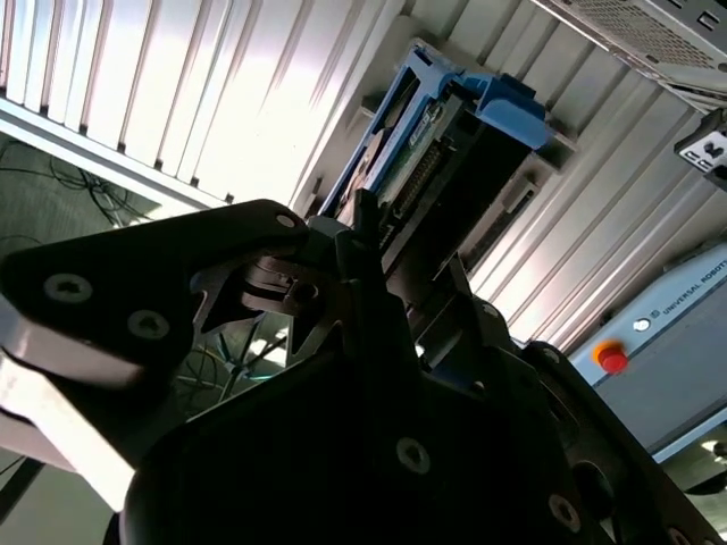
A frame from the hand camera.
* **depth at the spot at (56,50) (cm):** 42
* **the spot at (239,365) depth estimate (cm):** 125
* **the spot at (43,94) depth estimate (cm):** 44
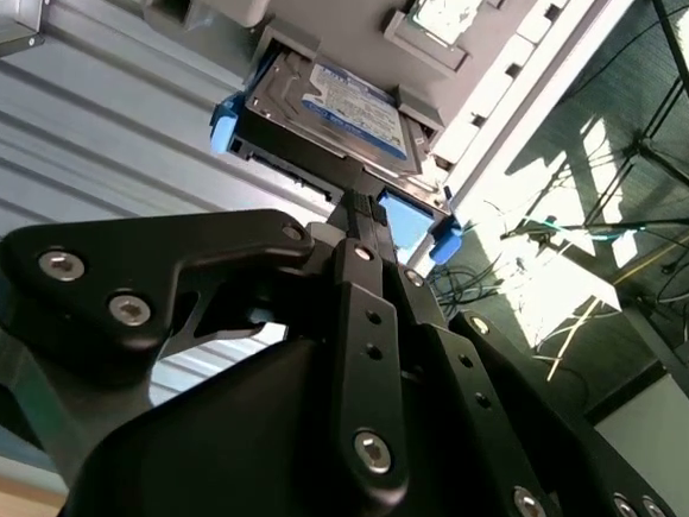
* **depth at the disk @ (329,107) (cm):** 23
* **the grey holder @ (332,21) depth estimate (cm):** 30
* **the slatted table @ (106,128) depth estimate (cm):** 35
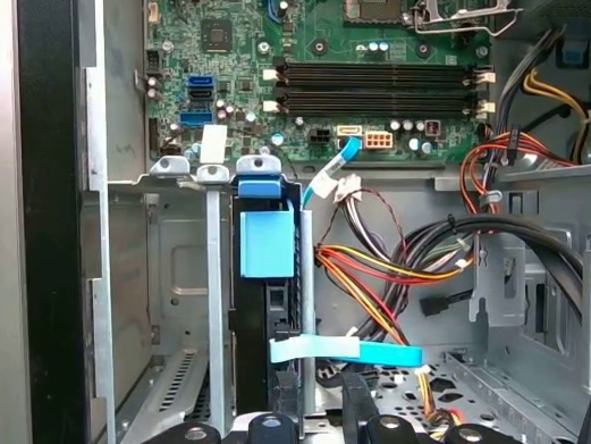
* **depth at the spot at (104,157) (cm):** 16
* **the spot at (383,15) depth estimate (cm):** 32
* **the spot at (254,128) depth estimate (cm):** 31
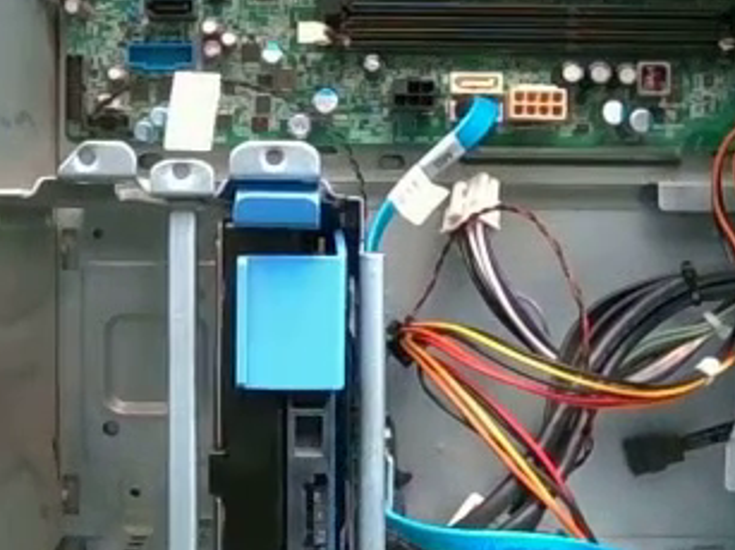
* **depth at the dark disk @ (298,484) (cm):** 19
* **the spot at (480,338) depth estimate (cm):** 28
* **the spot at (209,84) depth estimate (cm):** 26
